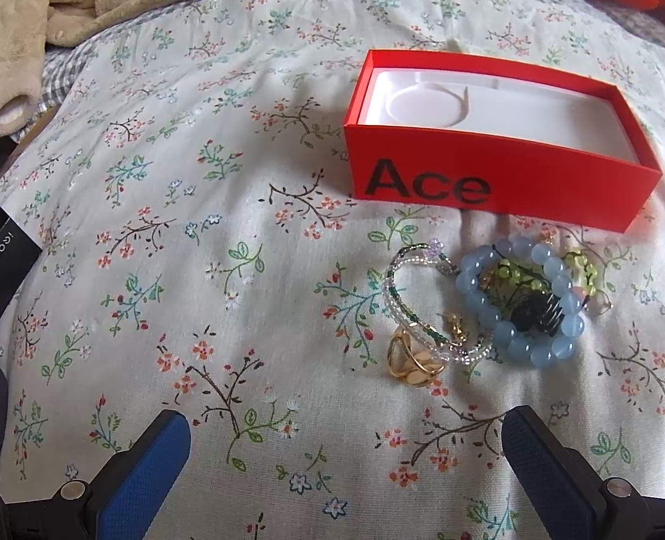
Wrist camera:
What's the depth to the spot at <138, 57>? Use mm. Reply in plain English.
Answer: The spot at <138, 57> has a depth from the camera of 429 mm.
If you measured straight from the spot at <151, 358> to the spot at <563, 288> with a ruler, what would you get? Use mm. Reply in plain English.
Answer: distance from the spot at <151, 358> to the spot at <563, 288> is roughly 214 mm
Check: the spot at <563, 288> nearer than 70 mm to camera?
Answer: No
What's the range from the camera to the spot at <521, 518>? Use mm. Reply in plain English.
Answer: The camera sees the spot at <521, 518> at a depth of 111 mm.
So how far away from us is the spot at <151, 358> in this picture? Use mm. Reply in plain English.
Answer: Along the camera's viewing axis, the spot at <151, 358> is 171 mm out.
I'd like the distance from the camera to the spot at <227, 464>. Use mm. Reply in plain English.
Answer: The range from the camera to the spot at <227, 464> is 140 mm.
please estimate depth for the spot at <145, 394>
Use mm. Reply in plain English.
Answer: Along the camera's viewing axis, the spot at <145, 394> is 160 mm out.
